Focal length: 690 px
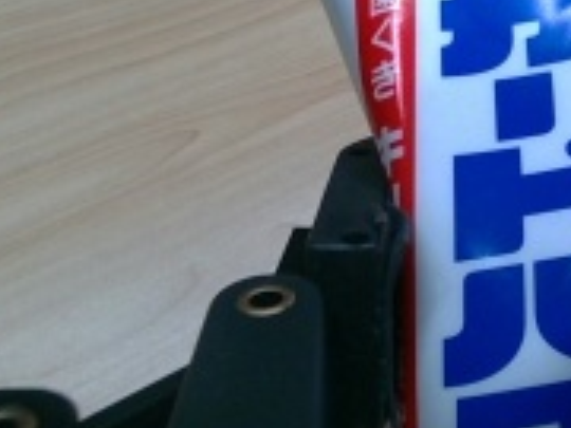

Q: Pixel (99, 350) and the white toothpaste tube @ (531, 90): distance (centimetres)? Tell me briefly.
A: Looks like 22.9 cm.
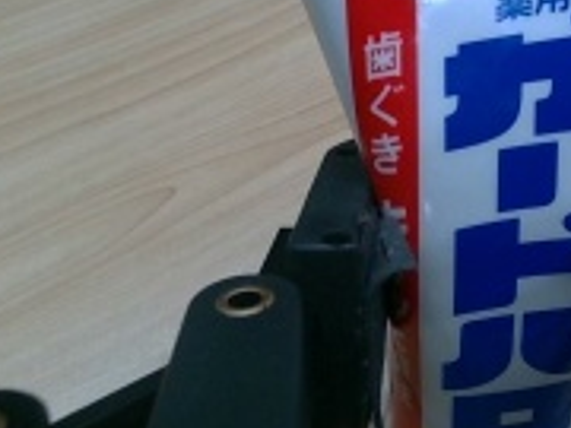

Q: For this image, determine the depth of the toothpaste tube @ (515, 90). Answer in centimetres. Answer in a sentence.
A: I'd estimate 6.8 cm.
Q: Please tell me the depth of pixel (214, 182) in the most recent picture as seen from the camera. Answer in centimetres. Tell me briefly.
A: Approximately 27.4 cm.
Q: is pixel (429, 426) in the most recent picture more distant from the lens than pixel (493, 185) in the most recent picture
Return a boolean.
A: True
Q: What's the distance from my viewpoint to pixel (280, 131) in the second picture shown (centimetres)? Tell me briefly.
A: 28.0 cm.
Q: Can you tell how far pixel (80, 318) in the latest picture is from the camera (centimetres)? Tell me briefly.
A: Maybe 25.7 cm.
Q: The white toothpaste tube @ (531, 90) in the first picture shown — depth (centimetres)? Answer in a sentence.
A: I'd estimate 7.7 cm.
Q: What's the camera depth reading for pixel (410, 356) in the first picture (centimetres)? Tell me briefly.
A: Looks like 8.5 cm.
